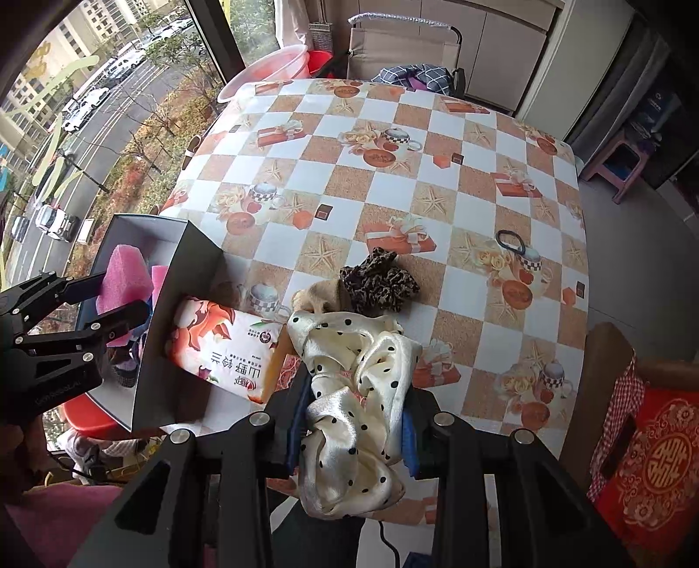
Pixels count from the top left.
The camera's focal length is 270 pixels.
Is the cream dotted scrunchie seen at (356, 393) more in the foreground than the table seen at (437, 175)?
Yes
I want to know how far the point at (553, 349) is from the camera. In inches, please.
12.0 in
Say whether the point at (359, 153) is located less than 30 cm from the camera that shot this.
No
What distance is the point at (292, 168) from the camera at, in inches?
15.8 in
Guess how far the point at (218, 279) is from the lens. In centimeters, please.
36.4 cm
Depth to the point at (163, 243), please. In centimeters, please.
38.5 cm
